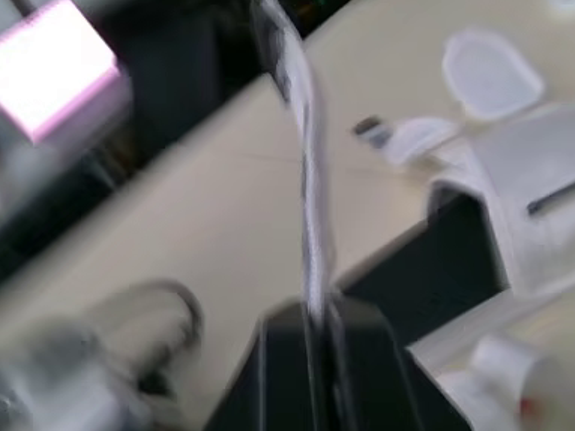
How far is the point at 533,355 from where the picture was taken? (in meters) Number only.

0.197

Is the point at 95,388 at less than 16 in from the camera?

Yes.

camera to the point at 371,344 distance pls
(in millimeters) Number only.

75

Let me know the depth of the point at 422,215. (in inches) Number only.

15.9

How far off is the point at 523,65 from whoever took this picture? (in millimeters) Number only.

380

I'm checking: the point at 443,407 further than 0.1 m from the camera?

No.

